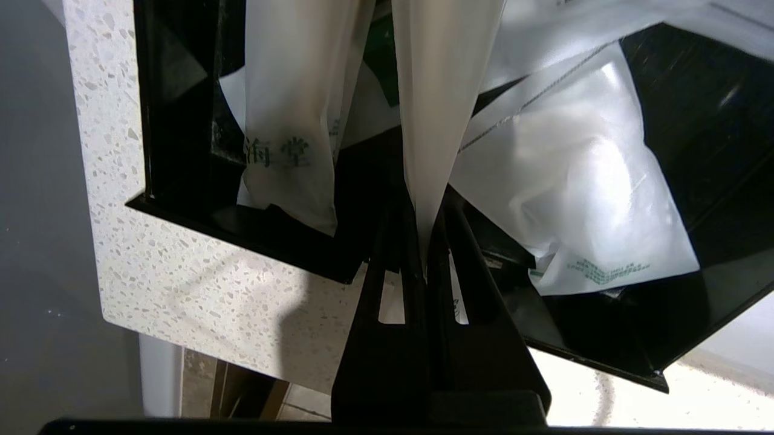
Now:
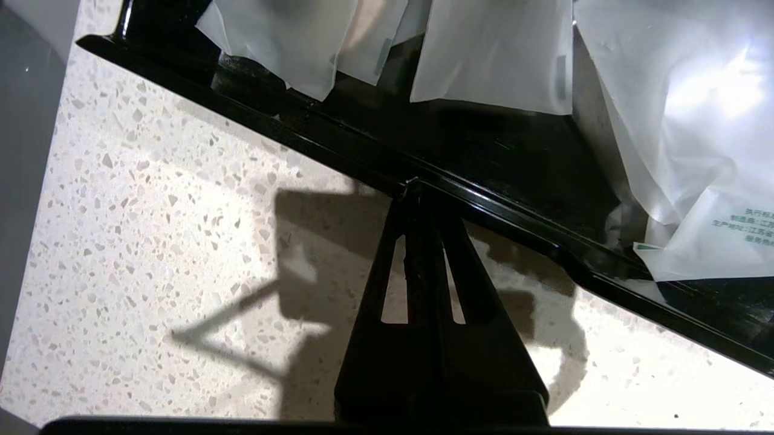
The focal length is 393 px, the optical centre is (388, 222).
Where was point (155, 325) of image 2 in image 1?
[207, 259]
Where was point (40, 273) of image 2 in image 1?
[105, 228]
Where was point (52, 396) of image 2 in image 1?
[143, 312]
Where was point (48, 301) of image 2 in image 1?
[118, 248]
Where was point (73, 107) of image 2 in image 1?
[87, 89]
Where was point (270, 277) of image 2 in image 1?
hidden
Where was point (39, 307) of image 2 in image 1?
[112, 252]
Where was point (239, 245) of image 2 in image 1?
hidden
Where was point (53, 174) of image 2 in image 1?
[89, 149]
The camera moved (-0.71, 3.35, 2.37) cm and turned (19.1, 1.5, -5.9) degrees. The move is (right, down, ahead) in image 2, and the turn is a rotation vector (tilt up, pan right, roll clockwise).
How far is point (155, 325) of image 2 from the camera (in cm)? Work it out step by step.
Match in image 1: (207, 259)
Lens distortion: small
Without the rotation = (207, 259) rotated by (-19.1, -1.5, 5.9) degrees = (168, 380)
Disparity in y = 380 - 325 = 55 px
Pixels from centre = 380 - 222 = 158 px
Depth = (focal length · move down - pixels from centre · move ahead) / disparity = (393 · 3.35 - 158 · 2.37) / 55 = (1316.55 - 374.46) / 55 = 942.09 / 55 = 17.1 cm
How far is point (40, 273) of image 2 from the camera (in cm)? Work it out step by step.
Match in image 1: (105, 228)
Lens distortion: small
Without the rotation = (105, 228) rotated by (-19.1, -1.5, 5.9) degrees = (68, 333)
Disparity in y = 333 - 273 = 60 px
Pixels from centre = 333 - 222 = 111 px
Depth = (focal length · move down - pixels from centre · move ahead) / disparity = (393 · 3.35 - 111 · 2.37) / 60 = (1316.55 - 263.07) / 60 = 1053.48 / 60 = 17.6 cm
